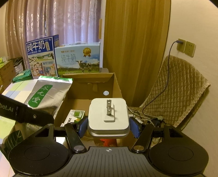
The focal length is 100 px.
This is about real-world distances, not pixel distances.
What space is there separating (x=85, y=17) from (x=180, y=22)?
47.28 inches

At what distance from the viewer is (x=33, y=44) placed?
44.6 cm

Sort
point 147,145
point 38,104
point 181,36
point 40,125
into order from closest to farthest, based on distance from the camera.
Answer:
point 147,145
point 40,125
point 38,104
point 181,36

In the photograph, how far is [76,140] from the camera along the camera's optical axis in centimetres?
6.5

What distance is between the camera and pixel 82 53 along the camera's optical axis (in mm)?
534

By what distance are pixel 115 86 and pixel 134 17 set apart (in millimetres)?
551

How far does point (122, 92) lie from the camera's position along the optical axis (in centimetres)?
92.1

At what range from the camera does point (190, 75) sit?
16.53 inches

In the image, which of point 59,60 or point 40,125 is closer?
point 40,125

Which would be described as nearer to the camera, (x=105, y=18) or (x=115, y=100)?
(x=115, y=100)

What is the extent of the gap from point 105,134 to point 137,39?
717mm

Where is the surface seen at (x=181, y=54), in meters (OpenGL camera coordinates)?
(0.493, 0.266, -0.517)

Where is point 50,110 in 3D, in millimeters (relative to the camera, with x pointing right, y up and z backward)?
(-87, -24, -132)

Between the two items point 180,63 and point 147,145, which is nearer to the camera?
point 147,145

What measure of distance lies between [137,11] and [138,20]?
0.230 ft

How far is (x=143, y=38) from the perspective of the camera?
635 millimetres

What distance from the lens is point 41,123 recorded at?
97mm

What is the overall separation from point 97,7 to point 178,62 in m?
1.254

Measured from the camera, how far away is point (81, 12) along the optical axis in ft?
3.442

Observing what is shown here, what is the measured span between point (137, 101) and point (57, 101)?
3.094 ft

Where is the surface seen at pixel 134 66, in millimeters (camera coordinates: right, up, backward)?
(205, 219, -772)

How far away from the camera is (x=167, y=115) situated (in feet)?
1.950

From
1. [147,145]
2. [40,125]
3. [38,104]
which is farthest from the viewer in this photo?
[38,104]
